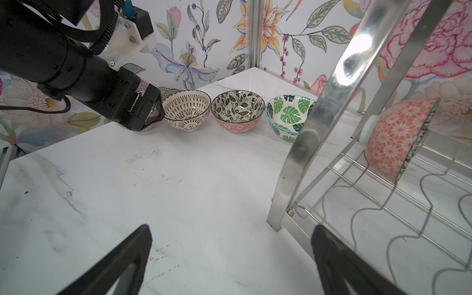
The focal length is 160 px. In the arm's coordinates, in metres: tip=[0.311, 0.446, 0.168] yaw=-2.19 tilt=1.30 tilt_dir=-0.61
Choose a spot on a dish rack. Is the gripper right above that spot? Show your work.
Dish rack: pixel (404, 224)
Going straight down, the gripper lands at: (235, 289)
Error right in the picture ≈ 0.240 m
Error up in the picture ≈ 0.064 m
Picture right, in the arm's axes = (cos(yaw), sin(yaw)) = (cos(-2.19), sin(-2.19)) = (-0.580, -0.814)
Picture up, in the arm's axes = (-sin(yaw), cos(yaw)) = (0.814, -0.580)
Move = error right × picture right + error up × picture up = 0.240 × (-0.580, -0.814) + 0.064 × (0.814, -0.580) = (-0.087, -0.232) m
New position = tip + move = (0.311, 0.446) + (-0.087, -0.232) = (0.224, 0.214) m
Length of the move = √((-0.087)² + (-0.232)²) = 0.248 m
Lined up (within 0.02 m)? 0.248 ≥ 0.02, so no
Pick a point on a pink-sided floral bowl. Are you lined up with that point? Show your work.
Pink-sided floral bowl: pixel (392, 133)
Going straight down, the gripper lands at: (235, 289)
Error right in the picture ≈ 0.201 m
Error up in the picture ≈ 0.124 m
Picture right, in the arm's axes = (cos(yaw), sin(yaw)) = (cos(-2.19), sin(-2.19)) = (-0.580, -0.814)
Picture up, in the arm's axes = (-sin(yaw), cos(yaw)) = (0.814, -0.580)
Move = error right × picture right + error up × picture up = 0.201 × (-0.580, -0.814) + 0.124 × (0.814, -0.580) = (-0.016, -0.236) m
New position = tip + move = (0.311, 0.446) + (-0.016, -0.236) = (0.295, 0.210) m
Length of the move = √((-0.016)² + (-0.236)²) = 0.237 m
Lined up (within 0.02 m)? 0.237 ≥ 0.02, so no
